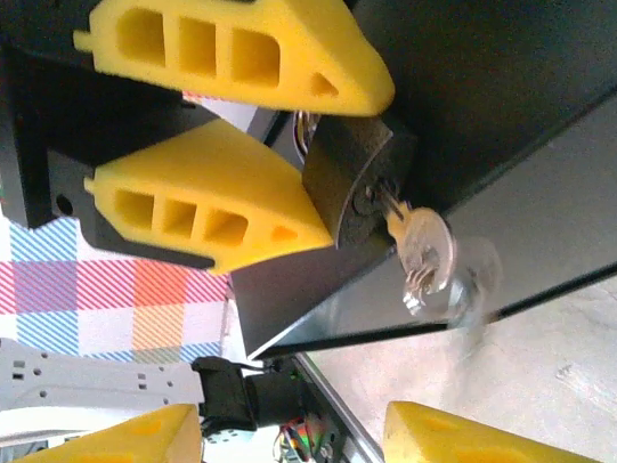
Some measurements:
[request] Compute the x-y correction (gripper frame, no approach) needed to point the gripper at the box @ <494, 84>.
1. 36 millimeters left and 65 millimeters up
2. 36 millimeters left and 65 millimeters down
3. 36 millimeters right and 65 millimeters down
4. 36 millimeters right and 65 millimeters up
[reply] 4.
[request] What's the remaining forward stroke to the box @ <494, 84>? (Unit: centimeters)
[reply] 1.8 centimeters
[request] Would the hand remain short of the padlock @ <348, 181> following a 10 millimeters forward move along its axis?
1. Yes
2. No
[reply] 1.
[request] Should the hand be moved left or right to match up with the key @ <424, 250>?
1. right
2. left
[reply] 1.
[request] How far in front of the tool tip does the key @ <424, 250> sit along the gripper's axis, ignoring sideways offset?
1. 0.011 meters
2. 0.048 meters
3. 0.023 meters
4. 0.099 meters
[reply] 1.
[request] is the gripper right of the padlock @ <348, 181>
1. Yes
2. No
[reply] 2.
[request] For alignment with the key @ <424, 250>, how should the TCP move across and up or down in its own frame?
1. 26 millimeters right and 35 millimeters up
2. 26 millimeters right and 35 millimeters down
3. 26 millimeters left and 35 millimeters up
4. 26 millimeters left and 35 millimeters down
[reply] 1.
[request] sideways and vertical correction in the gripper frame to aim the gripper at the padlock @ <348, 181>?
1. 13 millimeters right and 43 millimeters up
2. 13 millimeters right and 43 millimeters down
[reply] 1.
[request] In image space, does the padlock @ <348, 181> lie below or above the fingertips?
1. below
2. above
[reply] 2.
